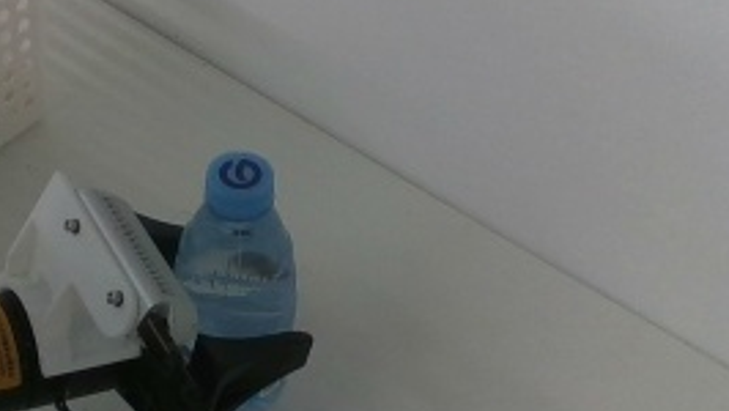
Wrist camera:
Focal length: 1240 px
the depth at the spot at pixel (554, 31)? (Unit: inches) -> approximately 26.5 in
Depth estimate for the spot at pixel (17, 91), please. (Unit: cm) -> approximately 75.6 cm
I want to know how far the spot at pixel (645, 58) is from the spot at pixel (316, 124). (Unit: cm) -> approximately 24.2 cm
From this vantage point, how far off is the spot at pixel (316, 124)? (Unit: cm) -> approximately 82.7 cm
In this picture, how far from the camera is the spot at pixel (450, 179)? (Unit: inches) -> approximately 30.8 in
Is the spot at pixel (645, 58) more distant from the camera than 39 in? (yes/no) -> no
